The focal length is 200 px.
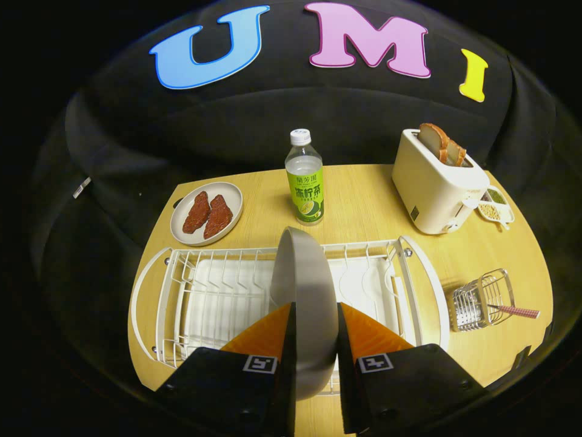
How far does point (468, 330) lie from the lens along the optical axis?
161mm

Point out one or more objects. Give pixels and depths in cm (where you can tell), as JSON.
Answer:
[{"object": "cream toaster", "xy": [437, 189], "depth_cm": 26.0}, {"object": "spoon", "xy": [515, 311]}, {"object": "bottle", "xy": [305, 176], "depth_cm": 29.6}, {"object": "grey plate", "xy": [305, 284], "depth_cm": 11.5}, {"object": "white dish rack", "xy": [197, 298], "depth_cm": 31.5}, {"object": "round dish", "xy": [208, 213], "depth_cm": 44.2}]

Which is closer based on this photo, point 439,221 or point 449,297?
point 449,297

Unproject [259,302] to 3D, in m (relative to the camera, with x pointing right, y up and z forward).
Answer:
(-0.056, -0.155, 0.295)

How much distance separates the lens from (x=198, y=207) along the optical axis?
0.459 m

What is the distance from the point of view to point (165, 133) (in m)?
0.462

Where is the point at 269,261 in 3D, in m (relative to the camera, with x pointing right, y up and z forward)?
(-0.039, -0.087, 0.341)

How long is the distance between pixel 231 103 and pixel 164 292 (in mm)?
506

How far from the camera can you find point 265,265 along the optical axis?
0.337m

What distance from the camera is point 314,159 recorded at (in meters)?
0.292

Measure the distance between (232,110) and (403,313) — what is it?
632mm

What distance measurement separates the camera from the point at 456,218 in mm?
278

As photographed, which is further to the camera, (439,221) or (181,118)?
(181,118)

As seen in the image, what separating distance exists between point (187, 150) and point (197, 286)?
45.8cm

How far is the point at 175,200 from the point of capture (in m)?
0.545

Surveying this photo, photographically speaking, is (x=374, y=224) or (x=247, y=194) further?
(x=247, y=194)

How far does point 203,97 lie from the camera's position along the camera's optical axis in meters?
0.389

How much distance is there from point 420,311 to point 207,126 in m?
0.694
